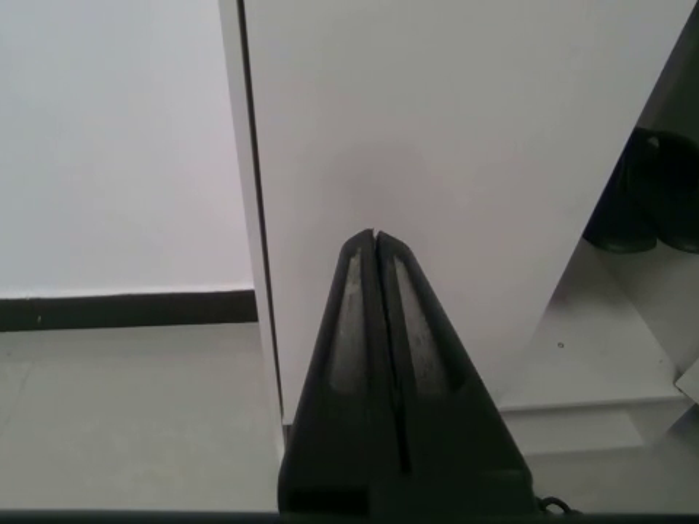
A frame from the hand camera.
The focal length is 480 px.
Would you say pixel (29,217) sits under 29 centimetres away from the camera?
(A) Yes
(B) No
B
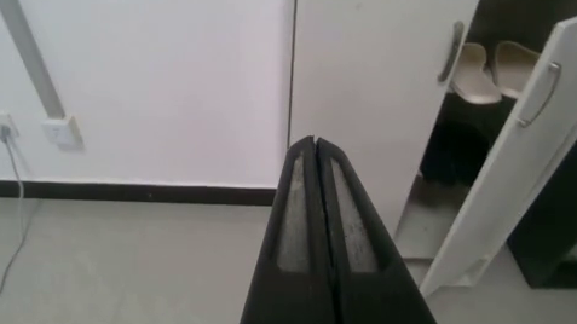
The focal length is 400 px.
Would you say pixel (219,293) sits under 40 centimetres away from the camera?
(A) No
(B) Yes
A
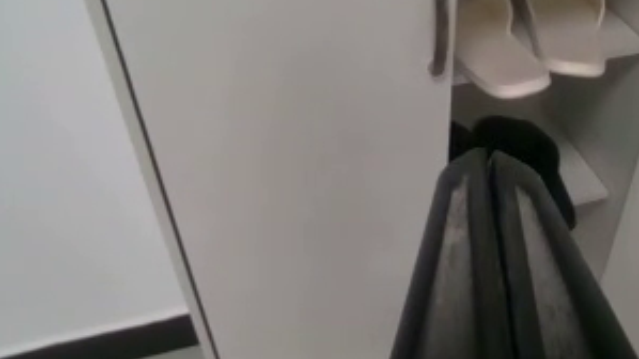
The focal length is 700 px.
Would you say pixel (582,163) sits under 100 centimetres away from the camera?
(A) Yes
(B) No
A
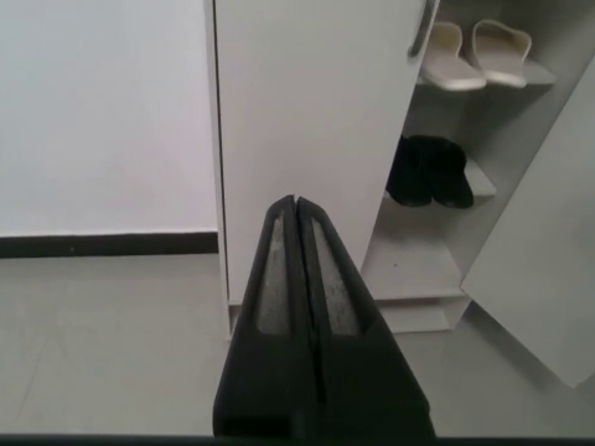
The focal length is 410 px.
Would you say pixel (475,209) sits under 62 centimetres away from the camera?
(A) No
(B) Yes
A
